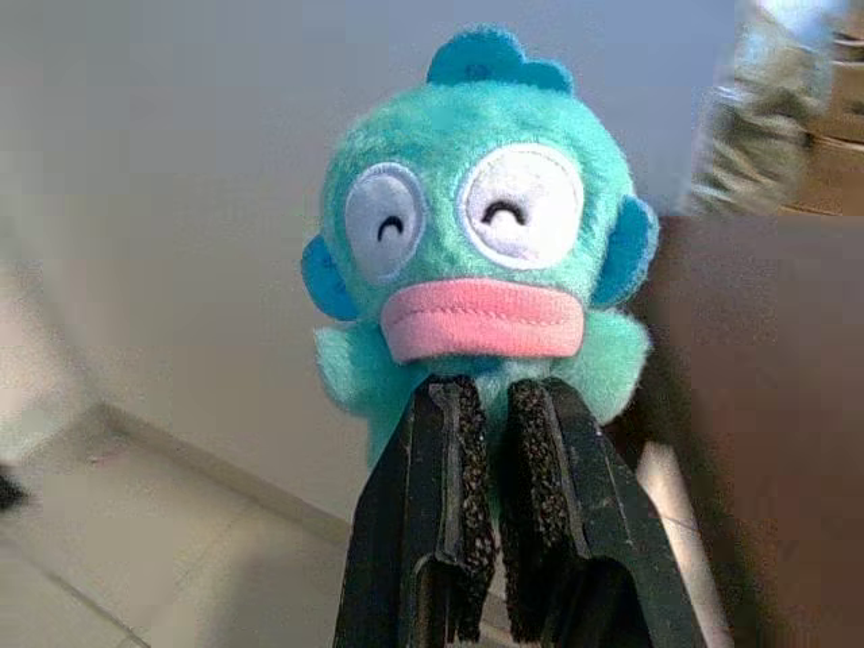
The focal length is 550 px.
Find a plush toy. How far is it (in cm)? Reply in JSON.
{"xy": [481, 246], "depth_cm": 9.7}
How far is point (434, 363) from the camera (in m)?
0.101
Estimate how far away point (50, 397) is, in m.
0.932
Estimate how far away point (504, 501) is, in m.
0.086
